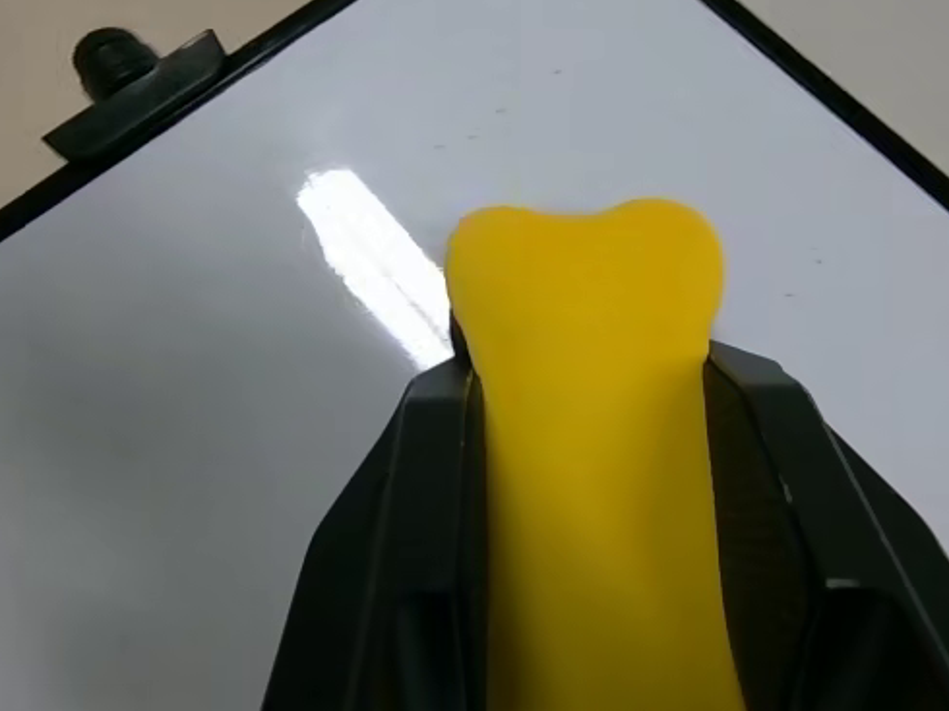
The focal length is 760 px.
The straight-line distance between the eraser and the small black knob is 4.0 inches.
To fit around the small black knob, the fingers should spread 0.4 inches.
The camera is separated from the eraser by 3.4 inches.
